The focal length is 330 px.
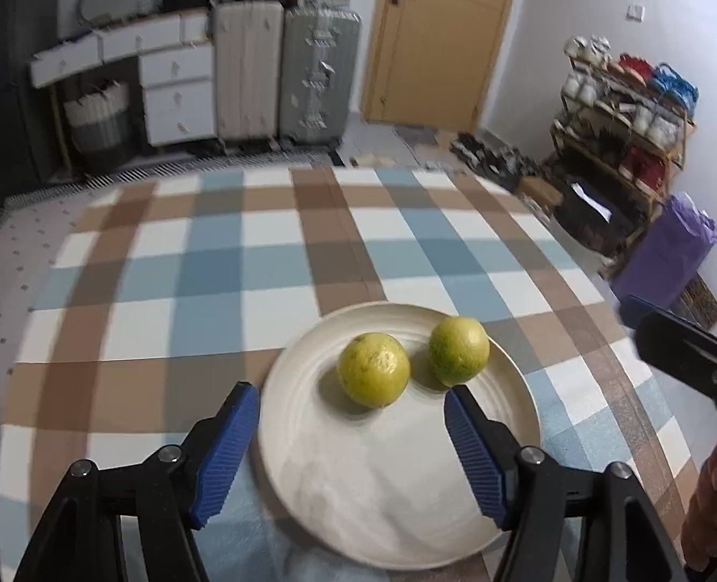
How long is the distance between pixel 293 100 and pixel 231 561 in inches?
63.72

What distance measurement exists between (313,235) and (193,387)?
207 millimetres

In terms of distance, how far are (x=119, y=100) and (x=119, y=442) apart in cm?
166.6

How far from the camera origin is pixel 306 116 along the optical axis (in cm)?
141.2

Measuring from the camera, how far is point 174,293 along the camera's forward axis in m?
0.270

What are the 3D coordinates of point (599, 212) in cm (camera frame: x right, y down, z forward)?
(68.9, -22.9, 74.6)

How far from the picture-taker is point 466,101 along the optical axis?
2.048 meters

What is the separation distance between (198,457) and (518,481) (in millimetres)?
83

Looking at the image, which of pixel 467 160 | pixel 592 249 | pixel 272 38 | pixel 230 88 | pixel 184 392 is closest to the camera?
pixel 184 392

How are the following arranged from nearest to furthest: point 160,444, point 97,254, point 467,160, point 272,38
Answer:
1. point 160,444
2. point 97,254
3. point 272,38
4. point 467,160

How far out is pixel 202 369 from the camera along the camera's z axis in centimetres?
22.6

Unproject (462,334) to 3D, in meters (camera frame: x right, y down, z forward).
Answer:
(0.073, 0.030, 0.223)

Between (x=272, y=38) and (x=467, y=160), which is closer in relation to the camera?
(x=272, y=38)

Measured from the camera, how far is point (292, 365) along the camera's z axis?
8.61 inches

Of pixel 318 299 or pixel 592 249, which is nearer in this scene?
pixel 318 299

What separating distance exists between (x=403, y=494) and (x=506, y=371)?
126 mm

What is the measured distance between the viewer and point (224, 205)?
0.375 m

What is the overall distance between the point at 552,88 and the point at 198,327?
225.4cm

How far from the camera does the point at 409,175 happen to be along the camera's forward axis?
50.3 centimetres

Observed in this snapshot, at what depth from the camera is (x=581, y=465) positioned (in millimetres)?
206

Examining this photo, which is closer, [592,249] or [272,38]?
[592,249]

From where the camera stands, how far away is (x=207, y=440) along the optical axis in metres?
0.078

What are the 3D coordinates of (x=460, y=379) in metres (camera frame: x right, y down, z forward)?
(0.074, 0.063, 0.224)
